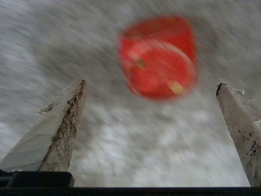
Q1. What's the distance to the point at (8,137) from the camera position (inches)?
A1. 10.5in

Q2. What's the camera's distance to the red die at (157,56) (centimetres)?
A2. 10.7cm

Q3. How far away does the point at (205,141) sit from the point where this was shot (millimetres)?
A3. 213mm

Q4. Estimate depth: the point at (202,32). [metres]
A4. 0.142m

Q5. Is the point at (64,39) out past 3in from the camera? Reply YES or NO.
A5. YES

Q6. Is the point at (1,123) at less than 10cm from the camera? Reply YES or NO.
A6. NO

